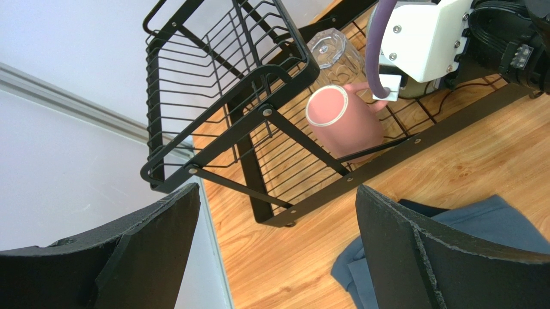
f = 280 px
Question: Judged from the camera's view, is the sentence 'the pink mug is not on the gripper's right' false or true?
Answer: False.

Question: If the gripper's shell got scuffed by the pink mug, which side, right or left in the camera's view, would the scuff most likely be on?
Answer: Right.

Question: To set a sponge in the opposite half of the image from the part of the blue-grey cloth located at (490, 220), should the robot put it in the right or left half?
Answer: Left.

